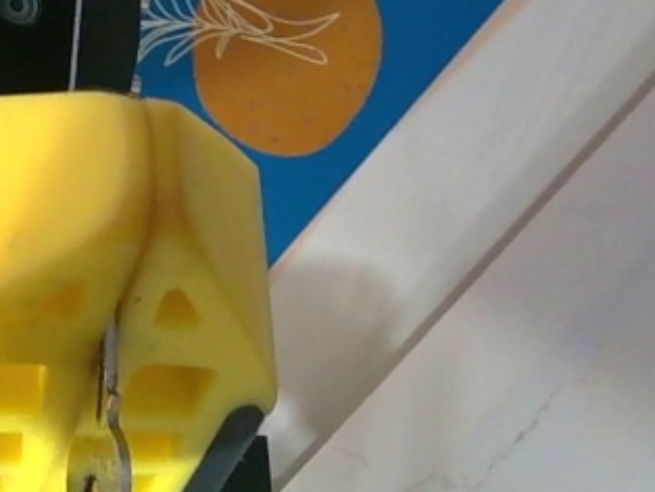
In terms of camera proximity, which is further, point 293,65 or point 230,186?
point 293,65

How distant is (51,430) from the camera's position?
0.09 meters

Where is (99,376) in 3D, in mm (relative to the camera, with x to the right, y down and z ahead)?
(-25, 14, 86)

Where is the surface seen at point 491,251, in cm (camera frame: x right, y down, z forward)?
(14.0, 0.6, 74.8)

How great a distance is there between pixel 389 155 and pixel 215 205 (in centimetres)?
65.2

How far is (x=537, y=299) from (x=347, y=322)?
0.19 metres

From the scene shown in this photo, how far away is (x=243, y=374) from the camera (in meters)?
0.09

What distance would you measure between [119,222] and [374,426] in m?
0.61

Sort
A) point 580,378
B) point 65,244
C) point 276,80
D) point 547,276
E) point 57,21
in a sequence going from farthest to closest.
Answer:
point 276,80 → point 547,276 → point 580,378 → point 57,21 → point 65,244

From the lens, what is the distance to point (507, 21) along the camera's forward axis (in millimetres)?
732

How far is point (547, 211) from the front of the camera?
699mm

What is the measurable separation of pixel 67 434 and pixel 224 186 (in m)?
0.04

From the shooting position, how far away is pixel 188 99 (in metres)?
0.68

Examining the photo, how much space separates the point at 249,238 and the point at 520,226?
2.198 feet

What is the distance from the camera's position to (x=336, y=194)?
0.72 meters

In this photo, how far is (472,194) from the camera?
2.469ft

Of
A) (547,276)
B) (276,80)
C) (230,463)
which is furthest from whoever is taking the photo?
(276,80)

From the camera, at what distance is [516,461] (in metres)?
0.50

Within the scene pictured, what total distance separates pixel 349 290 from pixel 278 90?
0.18 meters

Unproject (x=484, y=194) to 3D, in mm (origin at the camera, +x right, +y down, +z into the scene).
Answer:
(135, -43, 755)

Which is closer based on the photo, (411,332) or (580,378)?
(580,378)

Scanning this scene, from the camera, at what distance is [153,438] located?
0.327 feet

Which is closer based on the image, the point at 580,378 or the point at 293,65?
the point at 580,378
